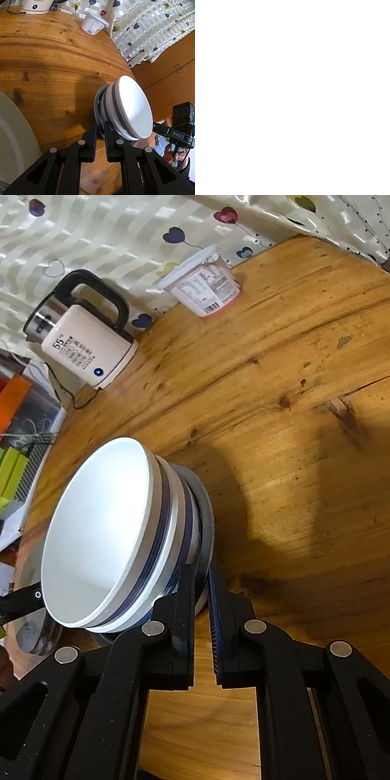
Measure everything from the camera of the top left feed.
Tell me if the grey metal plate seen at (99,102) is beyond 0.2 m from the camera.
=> no
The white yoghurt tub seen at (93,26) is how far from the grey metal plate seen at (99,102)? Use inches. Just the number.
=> 13.7
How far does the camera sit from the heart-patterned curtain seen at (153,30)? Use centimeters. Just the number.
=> 57.9
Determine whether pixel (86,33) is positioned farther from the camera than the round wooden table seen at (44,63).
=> yes
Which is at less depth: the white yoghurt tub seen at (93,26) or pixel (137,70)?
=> white yoghurt tub seen at (93,26)
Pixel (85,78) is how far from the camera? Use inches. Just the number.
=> 8.1
